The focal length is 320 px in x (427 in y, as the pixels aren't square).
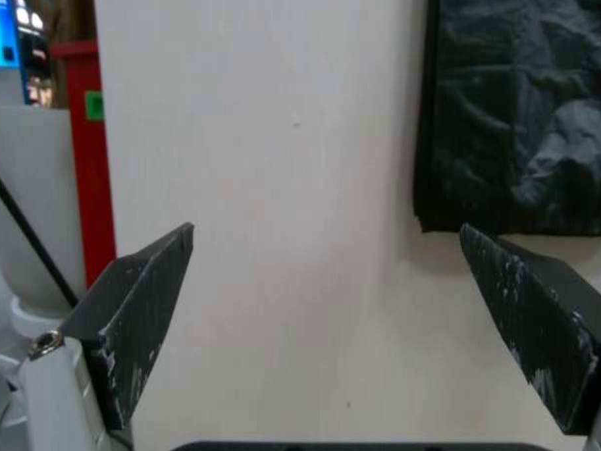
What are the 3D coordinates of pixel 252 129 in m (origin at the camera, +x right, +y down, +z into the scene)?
(-0.066, -0.099, 0.444)

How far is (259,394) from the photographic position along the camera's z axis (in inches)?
21.19

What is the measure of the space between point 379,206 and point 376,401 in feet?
0.806

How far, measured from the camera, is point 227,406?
1.803ft

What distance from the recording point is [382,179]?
17.42 inches

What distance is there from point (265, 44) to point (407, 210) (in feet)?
0.832

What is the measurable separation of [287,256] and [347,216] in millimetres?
98

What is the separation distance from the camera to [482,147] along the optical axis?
36.6 cm

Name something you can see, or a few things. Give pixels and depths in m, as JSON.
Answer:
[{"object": "pack", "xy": [521, 107], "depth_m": 0.356}]

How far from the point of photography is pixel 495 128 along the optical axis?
1.185ft

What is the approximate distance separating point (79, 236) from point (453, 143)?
2.722ft

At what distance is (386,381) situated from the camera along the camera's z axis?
0.514 meters

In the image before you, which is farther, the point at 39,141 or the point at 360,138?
the point at 39,141

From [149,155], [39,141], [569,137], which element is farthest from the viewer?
[39,141]

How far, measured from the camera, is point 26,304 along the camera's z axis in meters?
0.908

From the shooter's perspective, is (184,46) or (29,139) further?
(29,139)

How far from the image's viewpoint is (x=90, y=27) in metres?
0.806

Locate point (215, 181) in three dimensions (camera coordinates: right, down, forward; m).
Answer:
(-0.122, -0.048, 0.465)
